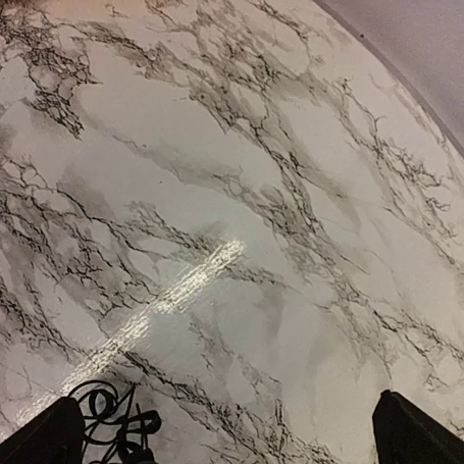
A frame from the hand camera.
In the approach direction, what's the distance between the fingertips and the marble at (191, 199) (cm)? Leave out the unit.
18.9

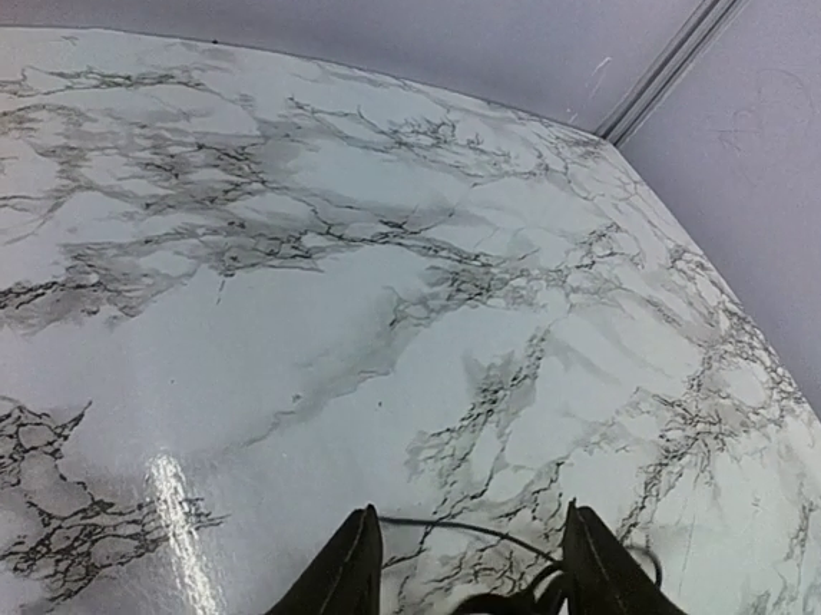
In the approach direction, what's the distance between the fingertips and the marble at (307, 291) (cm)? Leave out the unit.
12.0

